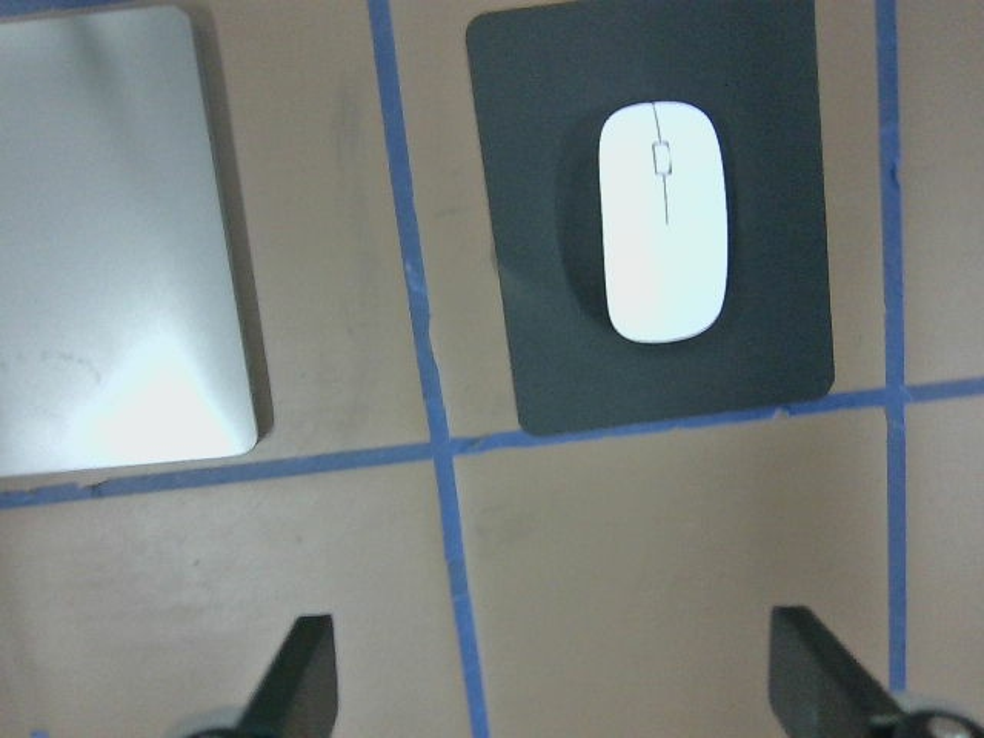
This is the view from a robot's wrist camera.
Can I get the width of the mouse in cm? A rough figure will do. 6 centimeters
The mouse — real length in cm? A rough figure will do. 11 centimeters
